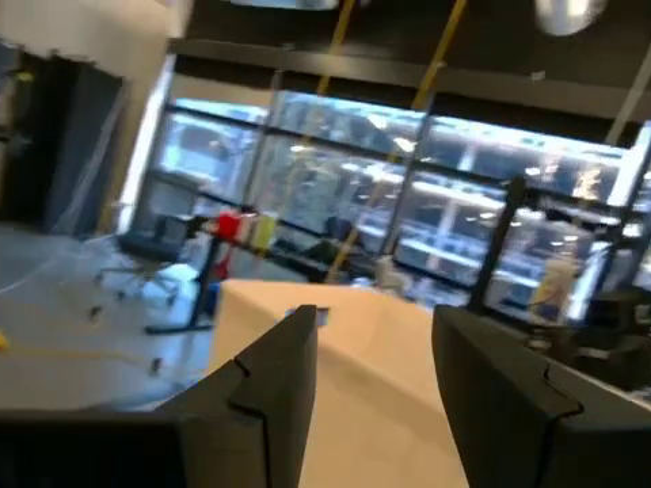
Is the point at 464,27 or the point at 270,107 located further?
the point at 270,107

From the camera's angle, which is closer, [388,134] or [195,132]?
[388,134]

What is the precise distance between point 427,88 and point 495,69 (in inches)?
21.14

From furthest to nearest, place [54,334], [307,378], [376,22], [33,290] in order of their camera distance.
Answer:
[376,22] > [33,290] > [54,334] > [307,378]

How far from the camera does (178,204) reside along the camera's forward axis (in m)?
4.317

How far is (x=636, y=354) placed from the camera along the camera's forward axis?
55.9 cm

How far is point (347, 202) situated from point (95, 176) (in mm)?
2565

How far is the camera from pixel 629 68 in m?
2.732

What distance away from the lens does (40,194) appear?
13.554 ft

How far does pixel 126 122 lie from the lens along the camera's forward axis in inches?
179.22

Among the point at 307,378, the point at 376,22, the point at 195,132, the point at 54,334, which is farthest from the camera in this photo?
the point at 195,132

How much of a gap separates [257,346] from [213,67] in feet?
16.801

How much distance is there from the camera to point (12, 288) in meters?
2.870

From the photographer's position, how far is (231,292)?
347mm

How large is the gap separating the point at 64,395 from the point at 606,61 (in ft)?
11.848

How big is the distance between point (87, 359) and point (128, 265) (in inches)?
75.38

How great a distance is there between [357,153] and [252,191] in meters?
1.154

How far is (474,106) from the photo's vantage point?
3.354 meters

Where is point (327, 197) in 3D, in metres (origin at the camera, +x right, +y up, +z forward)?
(0.015, 0.427, 4.041)

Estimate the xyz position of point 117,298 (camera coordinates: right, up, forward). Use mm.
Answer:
(-1594, -421, 3323)

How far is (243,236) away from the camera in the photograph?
2.642 meters

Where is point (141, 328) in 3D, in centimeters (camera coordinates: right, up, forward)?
(-125.1, -57.7, 295.6)

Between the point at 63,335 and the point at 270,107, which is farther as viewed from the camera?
the point at 270,107
